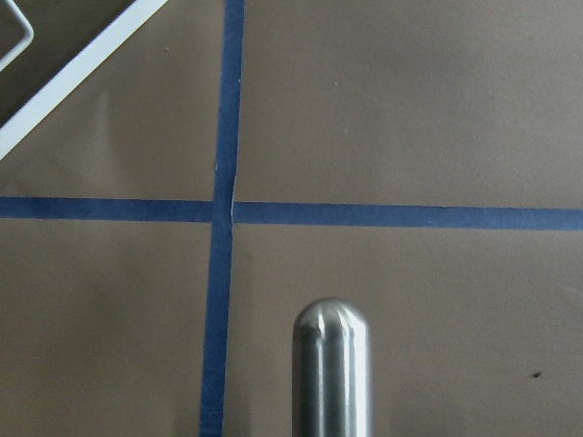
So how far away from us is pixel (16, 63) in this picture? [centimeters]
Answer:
22.9 centimeters
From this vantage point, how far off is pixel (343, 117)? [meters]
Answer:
0.224 meters
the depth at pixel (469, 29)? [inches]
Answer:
9.1 inches
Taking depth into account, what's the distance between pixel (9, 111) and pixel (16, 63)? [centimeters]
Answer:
2.4 centimeters
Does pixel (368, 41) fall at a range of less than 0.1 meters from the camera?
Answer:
No
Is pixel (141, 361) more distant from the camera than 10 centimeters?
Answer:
Yes
